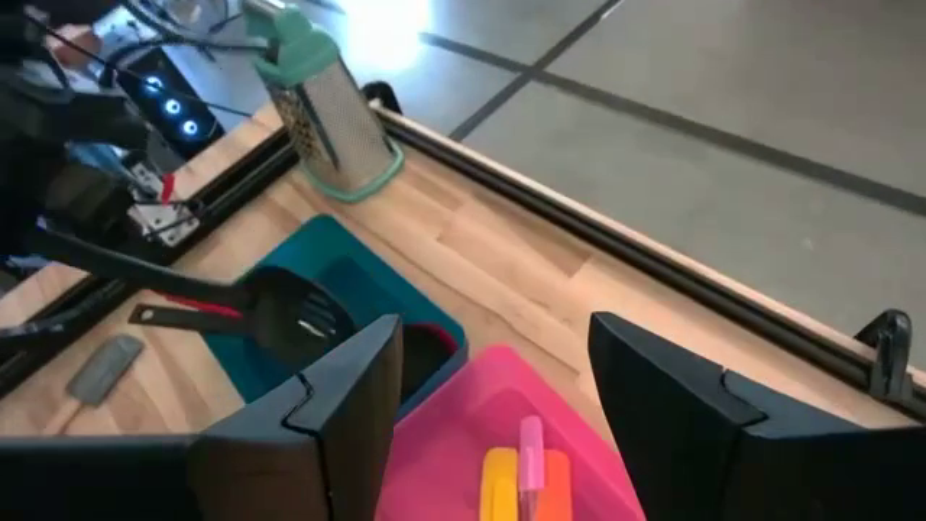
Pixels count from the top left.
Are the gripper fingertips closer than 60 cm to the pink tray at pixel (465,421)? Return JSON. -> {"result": true}
